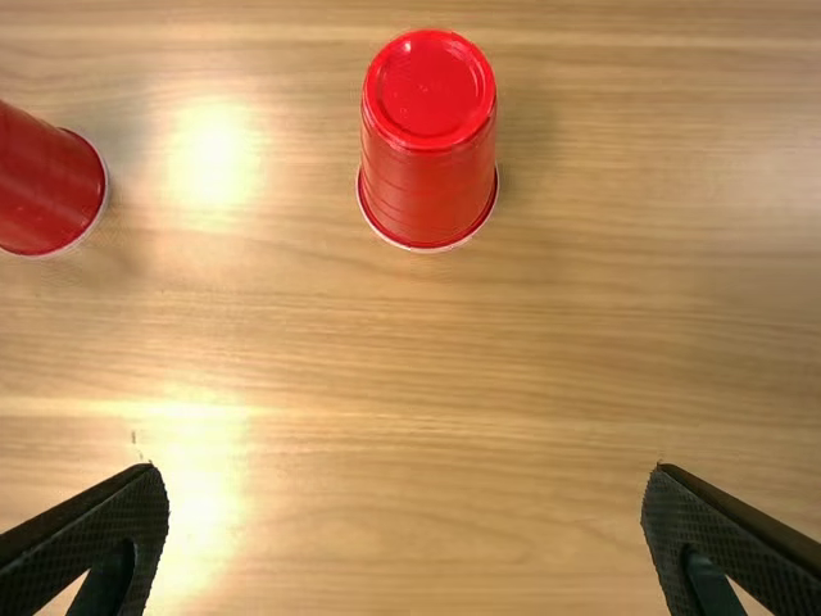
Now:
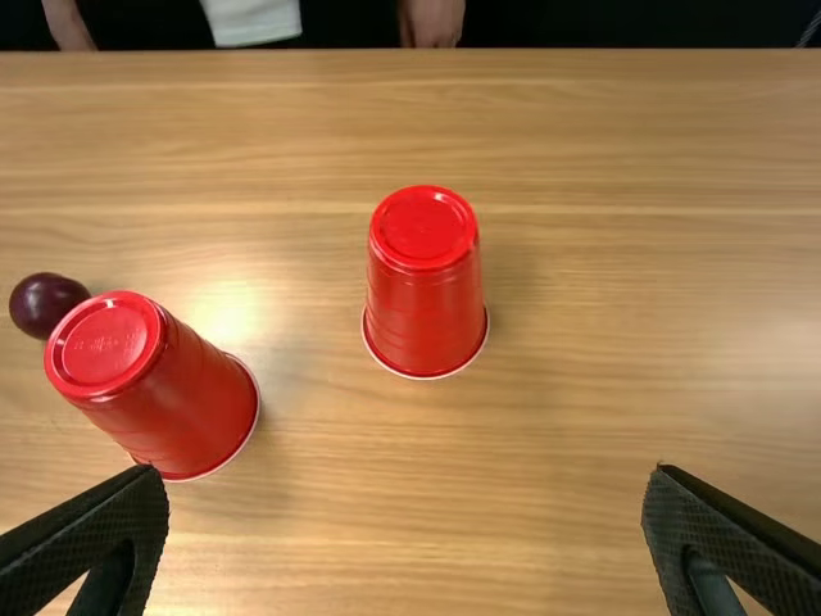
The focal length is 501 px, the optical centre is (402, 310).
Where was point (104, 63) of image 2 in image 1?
out of view
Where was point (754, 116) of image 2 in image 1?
out of view
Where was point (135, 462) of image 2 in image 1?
[130, 337]
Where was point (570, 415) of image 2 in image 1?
[576, 292]
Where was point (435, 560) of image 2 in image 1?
[432, 430]
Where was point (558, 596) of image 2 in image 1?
[546, 462]
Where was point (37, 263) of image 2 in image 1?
out of view
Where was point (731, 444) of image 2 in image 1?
[737, 325]
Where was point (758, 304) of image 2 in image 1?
[804, 169]
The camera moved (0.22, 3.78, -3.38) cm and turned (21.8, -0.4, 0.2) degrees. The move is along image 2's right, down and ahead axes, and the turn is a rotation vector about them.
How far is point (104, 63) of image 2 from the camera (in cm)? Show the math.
In image 1: out of view, so can't triangulate
Depth by eye ≈ 56.9 cm
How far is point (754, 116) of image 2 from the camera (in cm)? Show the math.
In image 1: out of view, so can't triangulate
Depth by eye ≈ 47.8 cm
